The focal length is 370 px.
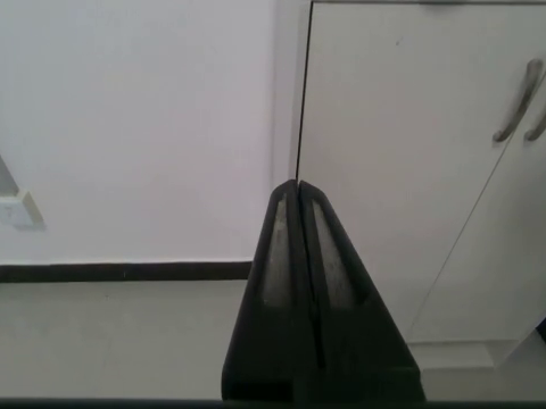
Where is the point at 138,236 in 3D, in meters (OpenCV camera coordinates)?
(-0.342, 0.082, 0.923)

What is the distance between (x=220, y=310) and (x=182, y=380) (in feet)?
0.626

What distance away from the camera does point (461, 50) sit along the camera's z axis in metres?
0.379

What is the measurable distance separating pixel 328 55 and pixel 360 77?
4.4cm

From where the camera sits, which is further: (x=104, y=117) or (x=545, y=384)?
(x=545, y=384)

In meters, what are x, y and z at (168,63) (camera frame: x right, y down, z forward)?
(-0.188, -0.254, 0.662)

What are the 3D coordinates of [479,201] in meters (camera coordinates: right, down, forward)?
(0.292, -0.004, 0.529)

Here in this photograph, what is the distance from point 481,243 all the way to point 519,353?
57.2cm

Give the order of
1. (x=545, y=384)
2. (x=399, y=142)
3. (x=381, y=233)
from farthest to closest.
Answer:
(x=545, y=384), (x=381, y=233), (x=399, y=142)

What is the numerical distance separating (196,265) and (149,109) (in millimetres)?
449

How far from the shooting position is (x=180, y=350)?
0.899m

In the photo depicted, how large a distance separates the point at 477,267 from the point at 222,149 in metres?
0.527

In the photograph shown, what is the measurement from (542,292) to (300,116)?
24.47 inches

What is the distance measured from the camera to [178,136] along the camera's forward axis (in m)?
0.752

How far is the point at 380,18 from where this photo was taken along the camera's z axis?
35.0 centimetres

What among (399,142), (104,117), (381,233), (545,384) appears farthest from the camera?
(545,384)

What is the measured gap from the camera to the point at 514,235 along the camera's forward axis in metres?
0.585

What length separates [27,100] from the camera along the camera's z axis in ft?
2.242

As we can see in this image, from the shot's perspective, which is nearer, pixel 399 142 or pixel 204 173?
pixel 399 142

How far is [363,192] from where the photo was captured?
494 mm

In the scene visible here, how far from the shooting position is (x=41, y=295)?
96.9 cm

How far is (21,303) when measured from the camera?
3.116ft

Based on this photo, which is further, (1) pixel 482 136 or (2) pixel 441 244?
(2) pixel 441 244
